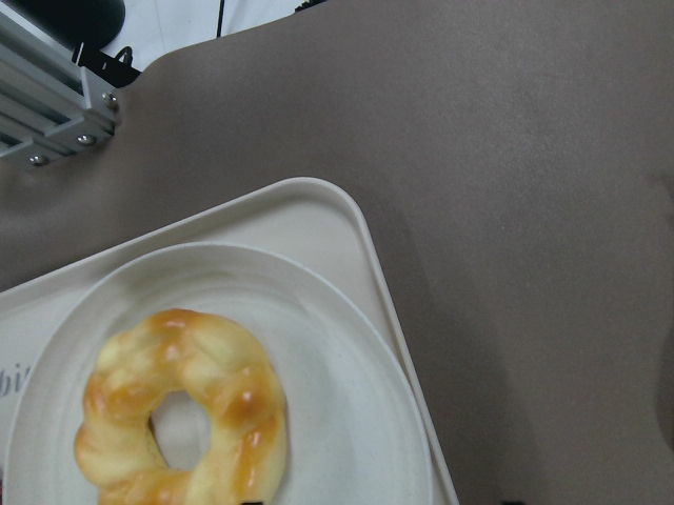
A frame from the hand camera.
Would you say the donut lies more than 4 inches from where the camera is? Return a boolean. True
From the camera, how far is the surface at (x=76, y=409)? A rough figure will do. 10 inches.
Looking at this photo, what's the depth of the surface at (x=283, y=26)? A rough figure will do. I'd say 11 inches.
